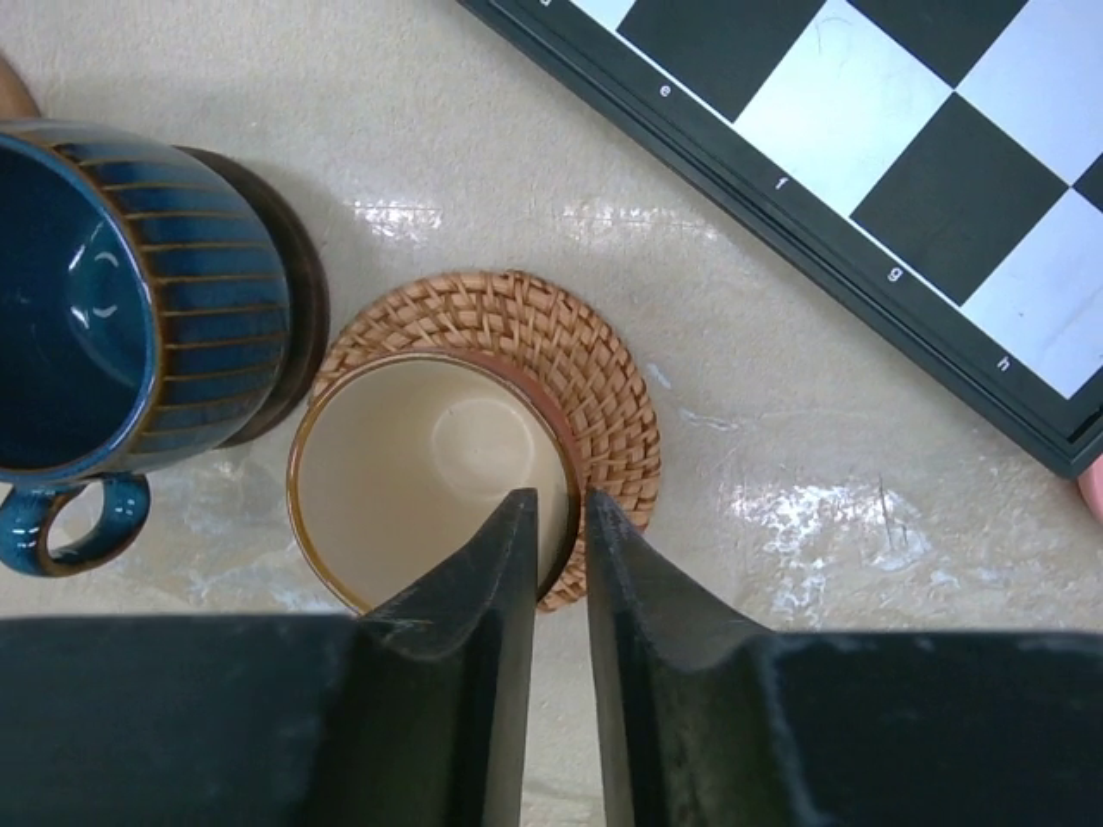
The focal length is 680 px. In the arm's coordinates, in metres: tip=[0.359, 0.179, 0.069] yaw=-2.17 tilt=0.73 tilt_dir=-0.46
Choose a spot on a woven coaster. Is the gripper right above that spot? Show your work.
Woven coaster: pixel (514, 317)
Where the gripper would land: (581, 460)
Offset right in the picture ≈ -0.019 m
Offset up in the picture ≈ 0.042 m
Picture right, in the arm's axes = (cos(yaw), sin(yaw)) = (cos(-2.17), sin(-2.17)) = (-0.564, -0.826)
Picture up, in the arm's axes = (-sin(yaw), cos(yaw)) = (0.826, -0.564)
Move = offset right · picture right + offset up · picture up = -0.019 · (-0.564, -0.826) + 0.042 · (0.826, -0.564) = (0.045, -0.008) m
New position = tip + move = (0.359, 0.179) + (0.045, -0.008) = (0.404, 0.171) m
Length of the move = √(0.045² + (-0.008)²) = 0.046 m
Lined up (within 0.02 m)? 0.046 ≥ 0.02, so no
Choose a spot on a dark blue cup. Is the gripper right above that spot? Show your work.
Dark blue cup: pixel (93, 310)
Where the gripper would land: (581, 460)
Offset right in the picture ≈ -0.141 m
Offset up in the picture ≈ 0.044 m
Picture right, in the arm's axes = (cos(yaw), sin(yaw)) = (cos(-2.17), sin(-2.17)) = (-0.564, -0.826)
Picture up, in the arm's axes = (-sin(yaw), cos(yaw)) = (0.826, -0.564)
Move = offset right · picture right + offset up · picture up = -0.141 · (-0.564, -0.826) + 0.044 · (0.826, -0.564) = (0.116, 0.092) m
New position = tip + move = (0.359, 0.179) + (0.116, 0.092) = (0.475, 0.271) m
Length of the move = √(0.116² + 0.092²) = 0.148 m
Lined up (within 0.02 m)? 0.148 ≥ 0.02, so no
